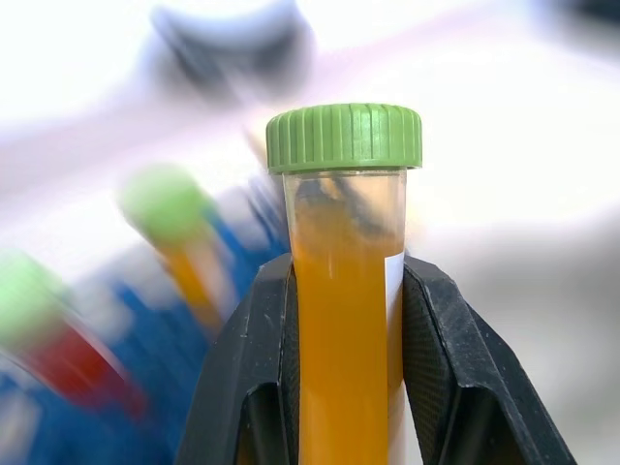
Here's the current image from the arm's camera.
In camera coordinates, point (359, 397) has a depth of 82 mm.
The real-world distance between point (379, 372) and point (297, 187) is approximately 43 mm.
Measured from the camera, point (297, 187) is 80 mm away.
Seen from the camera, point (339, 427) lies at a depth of 85 mm.
